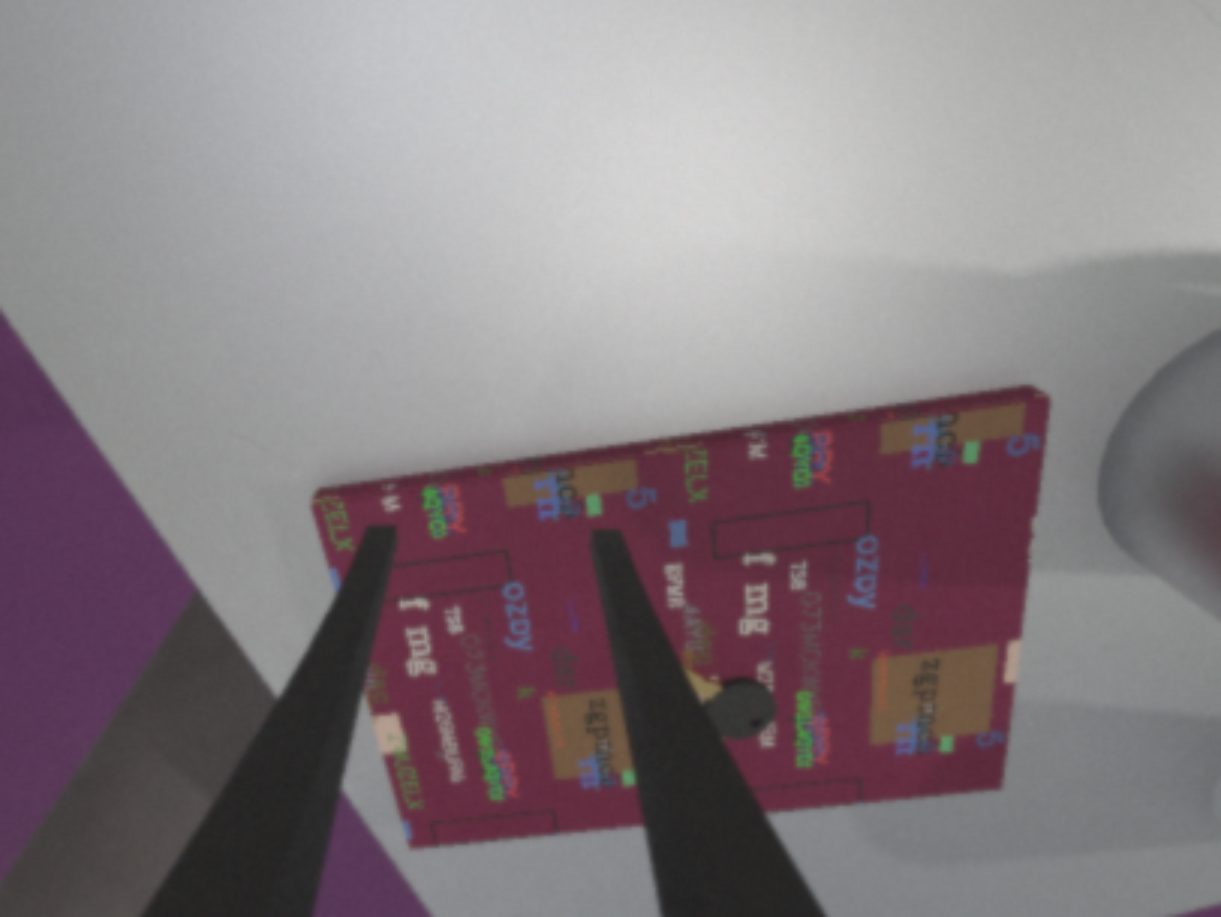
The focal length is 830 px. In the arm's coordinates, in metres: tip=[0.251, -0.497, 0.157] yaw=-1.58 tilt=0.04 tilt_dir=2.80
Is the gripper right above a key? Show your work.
Key: at (735, 705)
Going straight down, the gripper lands at: (502, 362)
Error right in the image ≈ 0.079 m
Error up in the image ≈ -0.108 m
Image right, in the arm's axes = (cos(yaw), sin(yaw)) = (cos(-1.58), sin(-1.58)) = (-0.009, -1.000)
Image up, in the arm's axes = (-sin(yaw), cos(yaw)) = (1.000, -0.009)
Move = error right × image right + error up × image up = 0.079 × (-0.009, -1.000) + (-0.108) × (1.000, -0.009) = (-0.109, -0.078) m
Target = tip + move = (0.251, -0.497) + (-0.109, -0.078) = (0.142, -0.575) m
Distance to move = √((-0.109)² + (-0.078)²) = 0.134 m
Lined up (within 0.02 m)? 0.134 ≥ 0.02, so no
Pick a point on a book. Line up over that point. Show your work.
Book: at (744, 581)
Going straight down, the gripper lands at: (502, 362)
Error right in the image ≈ 0.077 m
Error up in the image ≈ -0.064 m
Image right, in the arm's axes = (cos(yaw), sin(yaw)) = (cos(-1.58), sin(-1.58)) = (-0.009, -1.000)
Image up, in the arm's axes = (-sin(yaw), cos(yaw)) = (1.000, -0.009)
Move = error right × image right + error up × image up = 0.077 × (-0.009, -1.000) + (-0.064) × (1.000, -0.009) = (-0.065, -0.076) m
Target = tip + move = (0.251, -0.497) + (-0.065, -0.076) = (0.186, -0.573) m
Distance to move = √((-0.065)² + (-0.076)²) = 0.100 m
Lined up already (within 0.02 m)? 0.100 ≥ 0.02, so no
